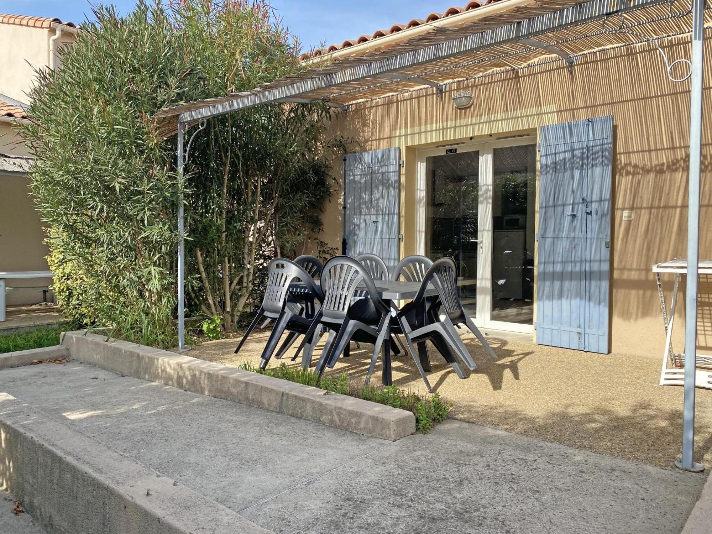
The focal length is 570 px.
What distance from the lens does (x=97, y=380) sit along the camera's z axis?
203 inches

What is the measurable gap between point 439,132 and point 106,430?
4.78 metres

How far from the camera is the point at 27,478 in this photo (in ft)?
9.51

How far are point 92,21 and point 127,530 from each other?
518 centimetres

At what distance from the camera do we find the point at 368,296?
4410 millimetres

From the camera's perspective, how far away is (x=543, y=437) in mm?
3219

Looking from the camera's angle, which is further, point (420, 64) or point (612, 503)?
point (420, 64)

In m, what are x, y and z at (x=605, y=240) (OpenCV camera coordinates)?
(2.31, -0.25, 5.28)

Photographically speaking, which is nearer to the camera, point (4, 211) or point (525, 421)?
point (525, 421)

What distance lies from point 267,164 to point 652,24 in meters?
4.15

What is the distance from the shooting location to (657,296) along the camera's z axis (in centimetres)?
510

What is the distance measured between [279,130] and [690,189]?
4991mm

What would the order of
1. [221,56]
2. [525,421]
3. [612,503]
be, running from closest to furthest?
[612,503], [525,421], [221,56]

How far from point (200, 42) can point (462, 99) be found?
288 cm

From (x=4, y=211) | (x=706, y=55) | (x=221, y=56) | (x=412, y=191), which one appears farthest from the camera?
(x=4, y=211)

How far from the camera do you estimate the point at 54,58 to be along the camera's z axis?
32.2 feet

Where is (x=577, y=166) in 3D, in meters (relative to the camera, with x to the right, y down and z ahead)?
(2.12, -0.96, 5.46)

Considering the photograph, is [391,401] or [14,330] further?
[14,330]

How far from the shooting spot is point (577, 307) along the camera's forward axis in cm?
548

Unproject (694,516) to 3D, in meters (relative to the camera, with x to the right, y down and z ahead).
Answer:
(1.26, 0.93, 2.13)

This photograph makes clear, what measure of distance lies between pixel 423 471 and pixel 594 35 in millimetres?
3683

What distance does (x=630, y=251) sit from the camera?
207 inches

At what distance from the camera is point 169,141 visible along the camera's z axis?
5.98 meters
